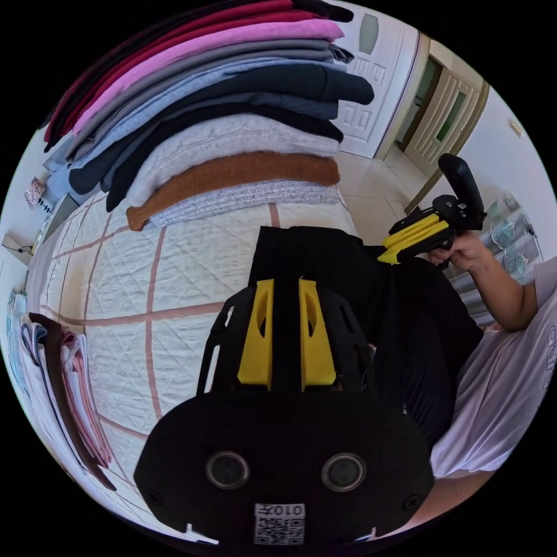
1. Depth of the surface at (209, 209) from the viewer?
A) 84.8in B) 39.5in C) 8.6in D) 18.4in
C)
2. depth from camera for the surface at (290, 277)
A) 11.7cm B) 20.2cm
B)
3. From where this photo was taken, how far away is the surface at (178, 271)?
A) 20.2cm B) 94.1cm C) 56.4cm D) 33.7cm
A)
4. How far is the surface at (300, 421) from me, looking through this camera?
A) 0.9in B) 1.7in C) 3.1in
B)
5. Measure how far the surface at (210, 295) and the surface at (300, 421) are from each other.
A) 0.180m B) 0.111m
A)
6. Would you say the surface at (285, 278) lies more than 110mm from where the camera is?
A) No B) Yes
B)
